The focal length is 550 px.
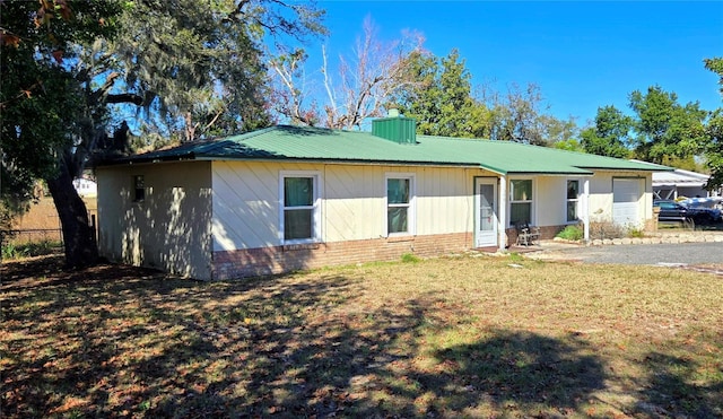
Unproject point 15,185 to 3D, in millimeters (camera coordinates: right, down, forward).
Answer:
(-5767, -395, 9203)

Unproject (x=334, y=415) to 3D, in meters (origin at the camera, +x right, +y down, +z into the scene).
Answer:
(-0.22, 1.68, 4.52)

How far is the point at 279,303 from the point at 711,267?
9.66 metres

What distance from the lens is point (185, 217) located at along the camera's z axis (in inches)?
468

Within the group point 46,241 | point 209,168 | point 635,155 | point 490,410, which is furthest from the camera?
point 635,155

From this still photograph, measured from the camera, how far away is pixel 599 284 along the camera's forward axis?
9.91 metres

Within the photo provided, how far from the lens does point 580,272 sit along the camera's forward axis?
37.2ft

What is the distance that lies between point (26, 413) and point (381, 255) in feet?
32.8

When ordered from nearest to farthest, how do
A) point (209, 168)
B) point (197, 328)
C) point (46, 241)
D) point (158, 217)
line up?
point (197, 328) → point (209, 168) → point (158, 217) → point (46, 241)

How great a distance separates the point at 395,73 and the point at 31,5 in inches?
1131

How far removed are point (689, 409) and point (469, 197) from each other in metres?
11.5

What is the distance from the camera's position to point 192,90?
12219mm

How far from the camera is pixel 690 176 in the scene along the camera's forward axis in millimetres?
34906

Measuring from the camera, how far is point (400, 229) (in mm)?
14477

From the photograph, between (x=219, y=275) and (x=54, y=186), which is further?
(x=54, y=186)

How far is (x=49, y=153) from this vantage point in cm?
737

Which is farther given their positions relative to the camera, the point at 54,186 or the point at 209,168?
the point at 54,186

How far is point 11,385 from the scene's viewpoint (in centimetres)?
502

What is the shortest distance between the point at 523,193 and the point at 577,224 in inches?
115

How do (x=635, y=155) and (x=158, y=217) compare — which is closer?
(x=158, y=217)

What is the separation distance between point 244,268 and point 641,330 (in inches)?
295

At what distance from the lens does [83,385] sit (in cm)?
502

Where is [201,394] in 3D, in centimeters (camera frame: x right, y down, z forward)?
(-142, 164, 489)
